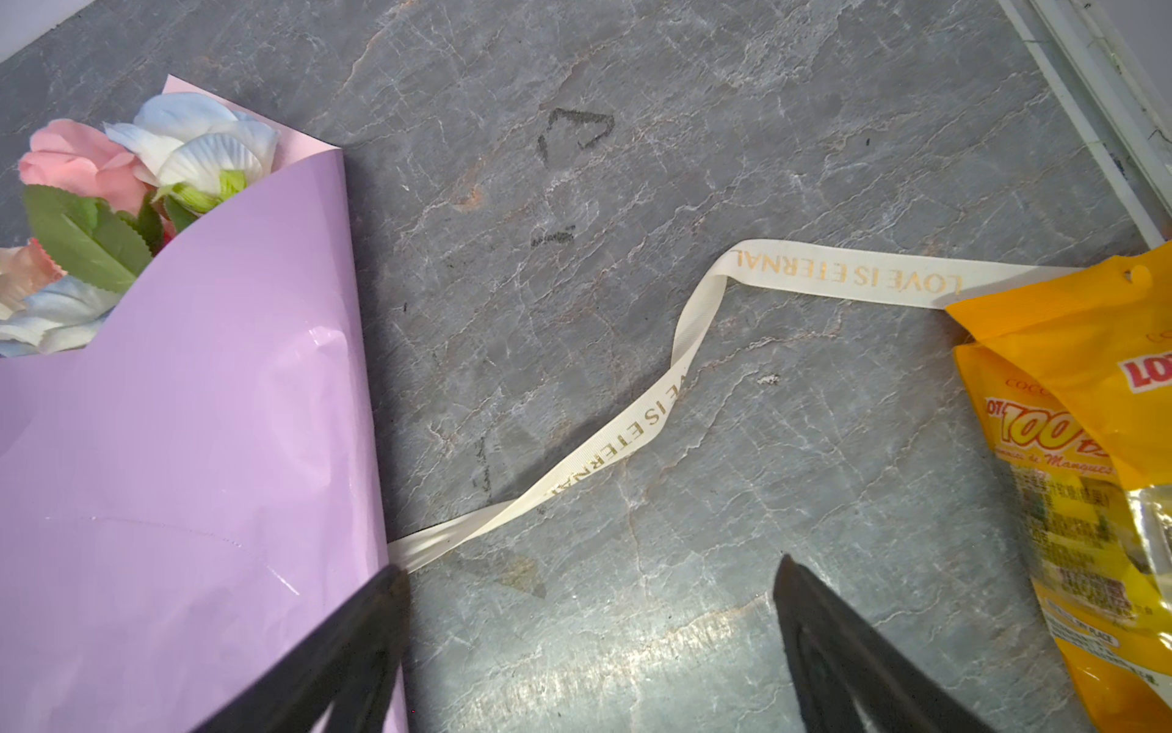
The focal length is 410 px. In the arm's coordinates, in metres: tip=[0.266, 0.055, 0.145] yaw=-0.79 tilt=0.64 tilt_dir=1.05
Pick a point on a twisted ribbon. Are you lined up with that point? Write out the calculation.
Twisted ribbon: pixel (633, 437)
Going straight down, the gripper lands at: (636, 488)
Error right in the image ≈ 0.001 m
Error up in the image ≈ 0.026 m
Image right, in the arm's axes = (cos(yaw), sin(yaw)) = (cos(-0.79), sin(-0.79)) = (0.704, -0.710)
Image up, in the arm's axes = (-sin(yaw), cos(yaw)) = (0.710, 0.704)
Move = error right · image right + error up · image up = 0.001 · (0.704, -0.710) + 0.026 · (0.710, 0.704) = (0.019, 0.018) m
Target = tip + move = (0.266, 0.055) + (0.019, 0.018) = (0.285, 0.073) m
Distance to move = √(0.019² + 0.018²) = 0.026 m
Lined up (within 0.02 m)? 0.026 ≥ 0.02, so no
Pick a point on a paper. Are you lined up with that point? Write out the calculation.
Paper: pixel (190, 413)
Going straight down, the gripper lands at: (636, 488)
Error right in the image ≈ -0.242 m
Error up in the image ≈ 0.040 m
Image right, in the arm's axes = (cos(yaw), sin(yaw)) = (cos(-0.79), sin(-0.79)) = (0.704, -0.710)
Image up, in the arm's axes = (-sin(yaw), cos(yaw)) = (0.710, 0.704)
Move = error right · image right + error up · image up = -0.242 · (0.704, -0.710) + 0.040 · (0.710, 0.704) = (-0.142, 0.200) m
Target = tip + move = (0.266, 0.055) + (-0.142, 0.200) = (0.124, 0.255) m
Distance to move = √((-0.142)² + 0.200²) = 0.245 m
Lined up (within 0.02 m)? 0.245 ≥ 0.02, so no
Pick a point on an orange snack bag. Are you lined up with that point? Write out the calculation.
Orange snack bag: pixel (1078, 444)
Going straight down, the gripper lands at: (636, 488)
Error right in the image ≈ 0.168 m
Error up in the image ≈ 0.025 m
Image right, in the arm's axes = (cos(yaw), sin(yaw)) = (cos(-0.79), sin(-0.79)) = (0.704, -0.710)
Image up, in the arm's axes = (-sin(yaw), cos(yaw)) = (0.710, 0.704)
Move = error right · image right + error up · image up = 0.168 · (0.704, -0.710) + 0.025 · (0.710, 0.704) = (0.136, -0.102) m
Target = tip + move = (0.266, 0.055) + (0.136, -0.102) = (0.402, -0.047) m
Distance to move = √(0.136² + (-0.102)²) = 0.170 m
Lined up (within 0.02 m)? 0.170 ≥ 0.02, so no
